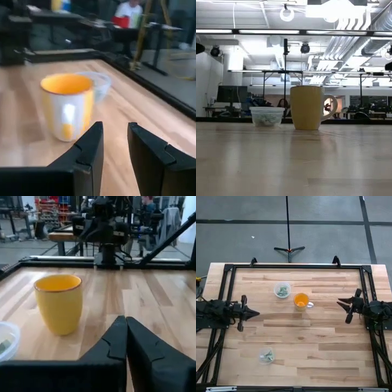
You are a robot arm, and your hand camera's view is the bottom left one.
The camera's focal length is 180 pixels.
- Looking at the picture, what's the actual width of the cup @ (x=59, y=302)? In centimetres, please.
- About 8.0cm.
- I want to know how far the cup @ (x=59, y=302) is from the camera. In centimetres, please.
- About 30.2cm.
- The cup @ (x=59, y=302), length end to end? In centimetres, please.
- About 12.0cm.
